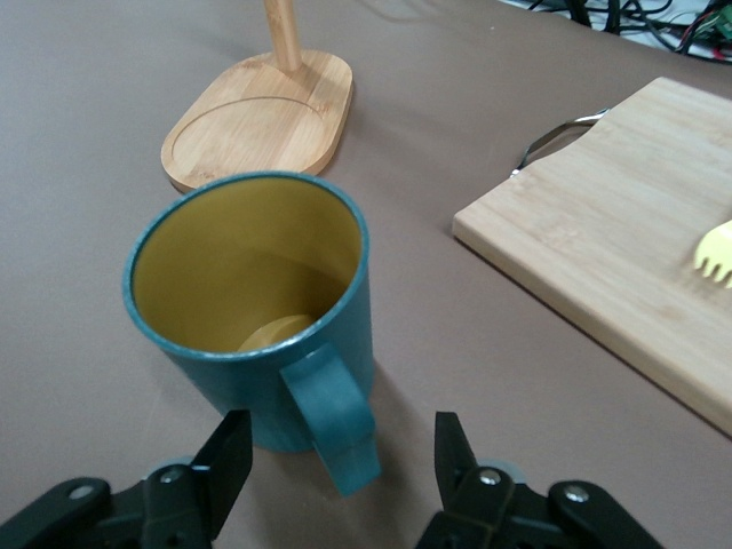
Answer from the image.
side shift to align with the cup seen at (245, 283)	50 mm left.
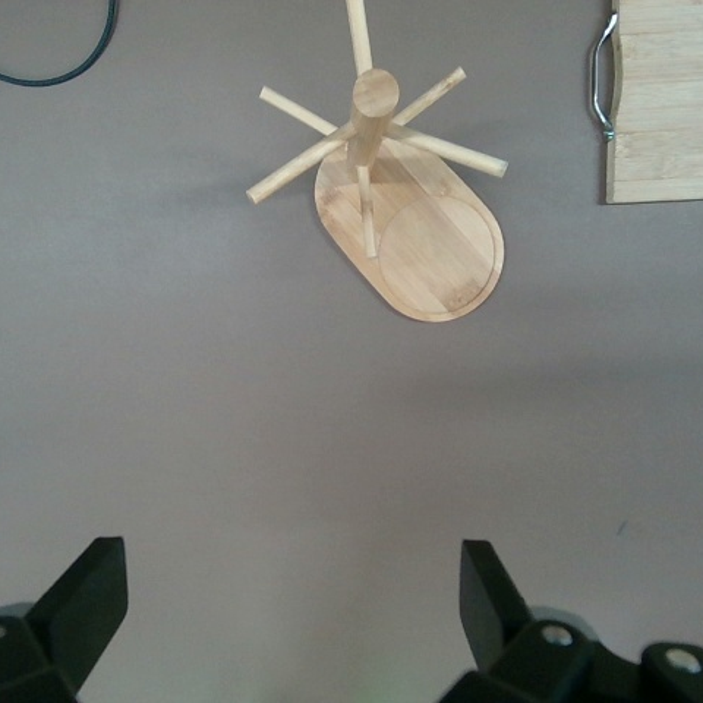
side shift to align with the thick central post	35 mm right.
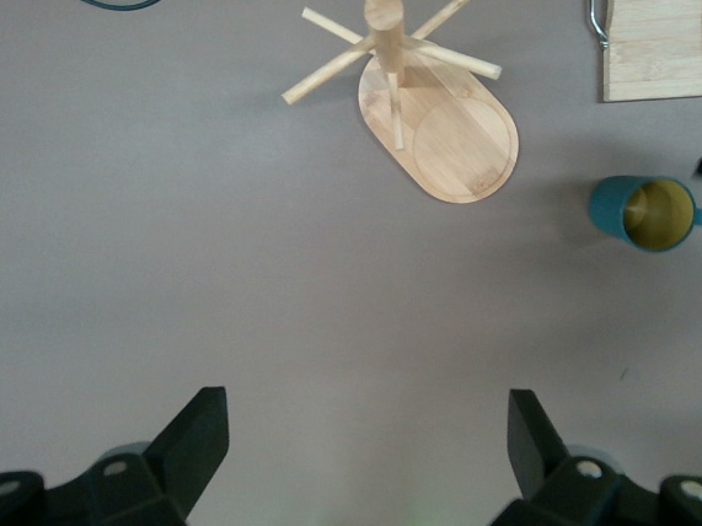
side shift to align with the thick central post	2 mm right.
